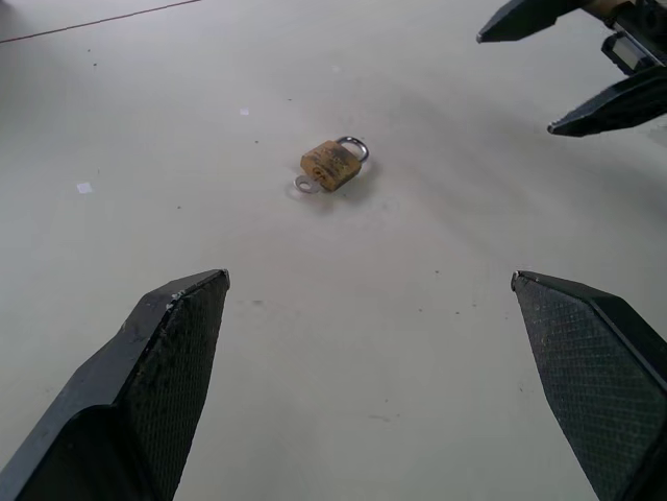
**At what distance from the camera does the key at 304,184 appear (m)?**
0.211

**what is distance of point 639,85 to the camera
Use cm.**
19.4

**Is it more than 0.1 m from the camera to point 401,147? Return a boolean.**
true

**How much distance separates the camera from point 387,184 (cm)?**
22.9

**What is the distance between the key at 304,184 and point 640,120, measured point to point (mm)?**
171

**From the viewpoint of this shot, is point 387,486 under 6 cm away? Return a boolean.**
false

